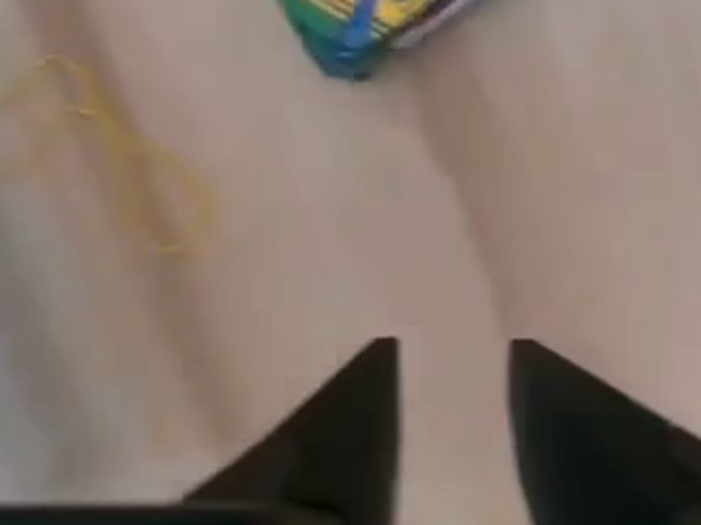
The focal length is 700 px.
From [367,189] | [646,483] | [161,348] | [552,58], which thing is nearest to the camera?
[646,483]

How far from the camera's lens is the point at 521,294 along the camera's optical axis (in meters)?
0.239

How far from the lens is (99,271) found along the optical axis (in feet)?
1.020

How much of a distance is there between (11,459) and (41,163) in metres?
0.163

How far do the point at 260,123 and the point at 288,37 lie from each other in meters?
0.033

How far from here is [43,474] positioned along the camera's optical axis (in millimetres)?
363

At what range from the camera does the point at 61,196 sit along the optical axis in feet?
1.009

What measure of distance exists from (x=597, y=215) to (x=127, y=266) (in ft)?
0.638

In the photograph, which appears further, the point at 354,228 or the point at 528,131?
the point at 354,228

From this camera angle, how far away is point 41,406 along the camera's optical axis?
349 mm

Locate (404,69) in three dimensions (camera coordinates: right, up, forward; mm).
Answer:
(18, 65, 233)

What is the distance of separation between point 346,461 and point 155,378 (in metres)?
0.263

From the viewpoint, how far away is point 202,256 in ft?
0.941

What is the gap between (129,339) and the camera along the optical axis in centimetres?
31.5

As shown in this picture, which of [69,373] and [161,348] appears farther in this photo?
[69,373]

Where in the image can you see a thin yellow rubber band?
(114, 127)

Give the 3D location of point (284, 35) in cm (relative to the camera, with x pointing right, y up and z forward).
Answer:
(-2.3, 8.1, 24.7)

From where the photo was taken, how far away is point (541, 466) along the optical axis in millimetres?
88
